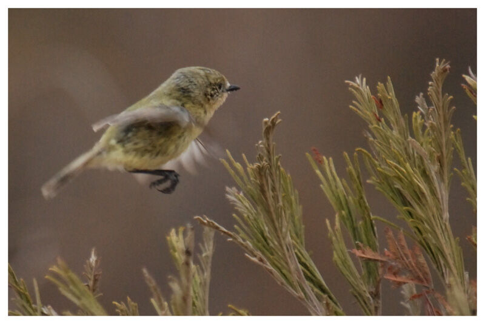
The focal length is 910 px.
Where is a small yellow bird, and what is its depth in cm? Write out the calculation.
Location: (154, 130)
Endpoints: (45, 198), (227, 81)
Span in the image = √((227 − 45)² + (198 − 81)²) = 216 px
Real span ≈ 9.3 cm
Depth = focal length × real span ÷ span in the image = 910 × 9.3 ÷ 216 = 39.2 cm
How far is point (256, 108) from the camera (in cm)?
56.6
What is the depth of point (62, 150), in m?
0.544
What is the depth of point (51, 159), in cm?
55.1
